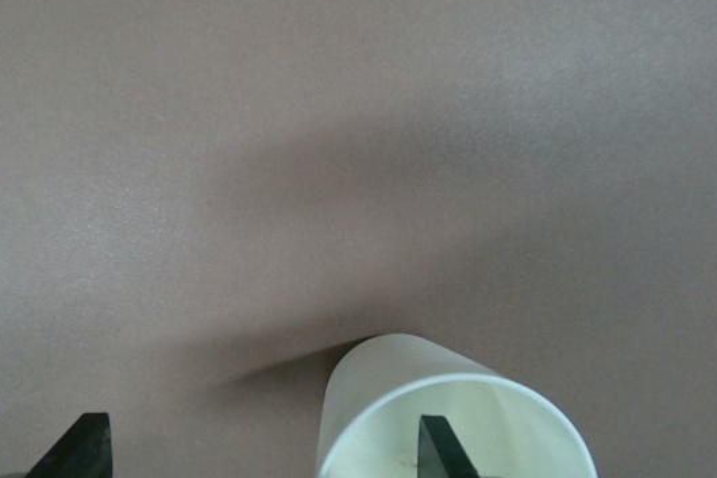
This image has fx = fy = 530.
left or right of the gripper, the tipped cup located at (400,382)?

Right.

